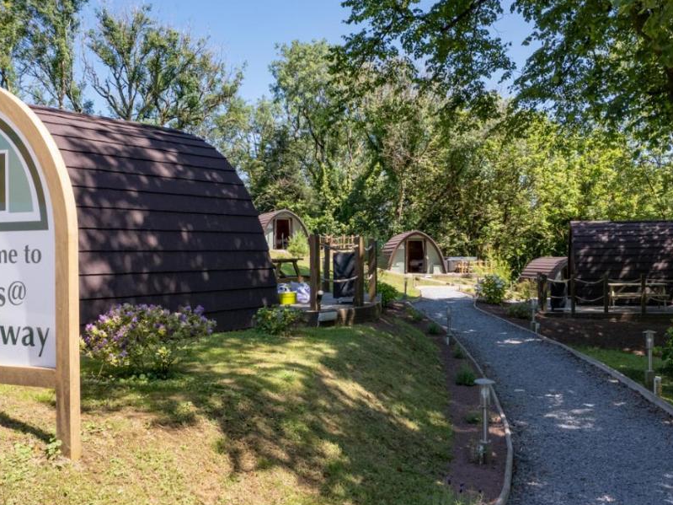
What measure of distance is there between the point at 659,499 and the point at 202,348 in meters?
6.01

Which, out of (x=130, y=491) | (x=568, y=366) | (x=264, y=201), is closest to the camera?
(x=130, y=491)

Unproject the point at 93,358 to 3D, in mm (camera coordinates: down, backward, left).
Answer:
(1181, -6268, 2709)

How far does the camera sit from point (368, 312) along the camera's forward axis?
13.2m

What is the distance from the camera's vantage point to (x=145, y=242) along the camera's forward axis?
8.87 metres

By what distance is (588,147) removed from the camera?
19176mm

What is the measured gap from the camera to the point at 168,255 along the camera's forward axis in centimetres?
912

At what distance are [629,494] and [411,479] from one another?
260 centimetres

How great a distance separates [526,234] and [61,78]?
33.3 m

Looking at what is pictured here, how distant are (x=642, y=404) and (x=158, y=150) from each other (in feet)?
31.5

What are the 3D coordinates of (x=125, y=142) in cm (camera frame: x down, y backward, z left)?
(-192, -980, 367)

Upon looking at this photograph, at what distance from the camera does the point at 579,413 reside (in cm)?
940

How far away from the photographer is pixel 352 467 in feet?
19.3

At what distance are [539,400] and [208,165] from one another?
24.8 feet

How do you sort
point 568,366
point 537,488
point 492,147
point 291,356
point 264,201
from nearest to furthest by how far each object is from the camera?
point 537,488 < point 291,356 < point 568,366 < point 492,147 < point 264,201

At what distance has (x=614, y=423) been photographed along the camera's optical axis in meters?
8.84

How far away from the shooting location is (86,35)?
126 feet

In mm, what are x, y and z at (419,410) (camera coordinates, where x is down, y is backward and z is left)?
(2350, -8383, -1235)

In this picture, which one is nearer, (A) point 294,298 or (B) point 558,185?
(A) point 294,298

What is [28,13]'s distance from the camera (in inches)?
1489

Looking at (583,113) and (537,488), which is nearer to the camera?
(537,488)

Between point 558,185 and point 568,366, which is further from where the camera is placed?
point 558,185

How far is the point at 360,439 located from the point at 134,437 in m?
2.69
